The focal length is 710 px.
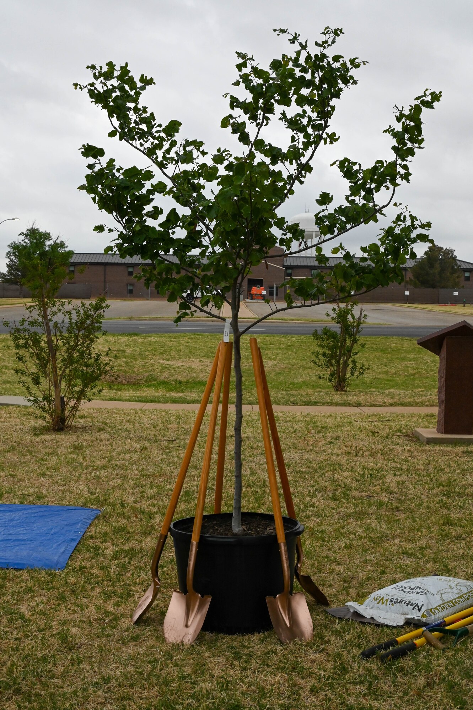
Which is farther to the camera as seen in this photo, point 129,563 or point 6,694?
point 129,563

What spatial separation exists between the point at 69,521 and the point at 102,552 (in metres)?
0.60

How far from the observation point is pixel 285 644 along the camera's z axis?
337 centimetres

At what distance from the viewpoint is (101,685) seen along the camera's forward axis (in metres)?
2.98

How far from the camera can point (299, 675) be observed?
10.1 feet

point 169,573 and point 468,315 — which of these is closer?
point 169,573

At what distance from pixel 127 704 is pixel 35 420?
7.03m

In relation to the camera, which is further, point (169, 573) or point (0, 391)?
point (0, 391)

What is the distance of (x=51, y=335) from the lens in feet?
30.4

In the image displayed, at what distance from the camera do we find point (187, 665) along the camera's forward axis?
3172 mm

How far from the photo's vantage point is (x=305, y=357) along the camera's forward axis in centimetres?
1755

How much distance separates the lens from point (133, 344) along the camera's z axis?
1836 cm

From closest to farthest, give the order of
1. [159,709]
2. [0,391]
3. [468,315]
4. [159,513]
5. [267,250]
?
[159,709], [267,250], [159,513], [0,391], [468,315]

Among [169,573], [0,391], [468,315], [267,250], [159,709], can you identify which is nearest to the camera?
[159,709]

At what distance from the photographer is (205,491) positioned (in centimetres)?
346

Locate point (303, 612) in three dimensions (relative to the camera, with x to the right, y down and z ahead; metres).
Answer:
(0.33, 1.29, 3.53)

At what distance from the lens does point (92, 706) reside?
111 inches

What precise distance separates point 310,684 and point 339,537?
6.99 feet

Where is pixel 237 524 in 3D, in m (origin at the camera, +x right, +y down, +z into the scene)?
(0.00, 0.90, 3.77)

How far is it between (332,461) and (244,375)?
7.42m

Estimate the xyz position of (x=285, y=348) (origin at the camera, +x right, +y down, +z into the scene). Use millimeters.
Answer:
(1319, -185, 18891)

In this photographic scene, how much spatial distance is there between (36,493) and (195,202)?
11.4 ft

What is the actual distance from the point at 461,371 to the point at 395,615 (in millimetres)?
5278
